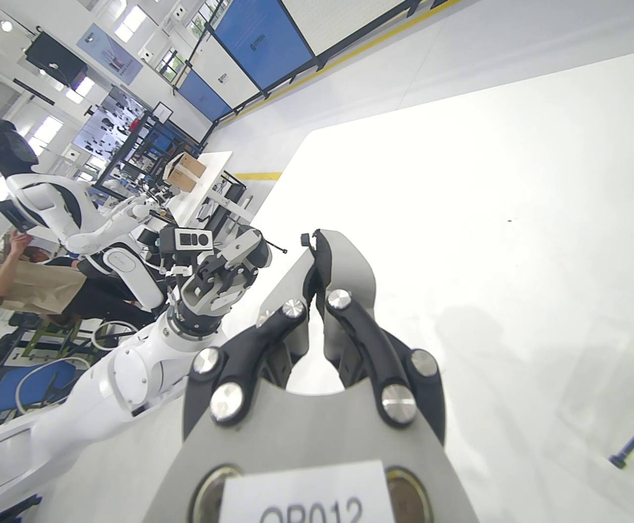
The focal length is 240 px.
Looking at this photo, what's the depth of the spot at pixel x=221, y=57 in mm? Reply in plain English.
The photo places the spot at pixel x=221, y=57 at a depth of 3004 millimetres.
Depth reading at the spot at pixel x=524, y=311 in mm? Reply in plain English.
In this image, the depth of the spot at pixel x=524, y=311 is roughly 213 millimetres.
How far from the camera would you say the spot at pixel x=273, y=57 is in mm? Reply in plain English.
Relative to the camera, the spot at pixel x=273, y=57 sits at a depth of 2687 millimetres.
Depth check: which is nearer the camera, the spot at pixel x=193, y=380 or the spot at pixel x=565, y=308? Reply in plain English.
Between the spot at pixel x=193, y=380 and the spot at pixel x=565, y=308, the one closer to the camera is the spot at pixel x=193, y=380.
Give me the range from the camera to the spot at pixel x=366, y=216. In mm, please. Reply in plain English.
From where the picture was taken, the spot at pixel x=366, y=216 is about 384 millimetres away.
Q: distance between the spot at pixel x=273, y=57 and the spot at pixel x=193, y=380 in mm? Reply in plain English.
In the real scene, the spot at pixel x=273, y=57 and the spot at pixel x=193, y=380 are separated by 3568 millimetres, point to point.
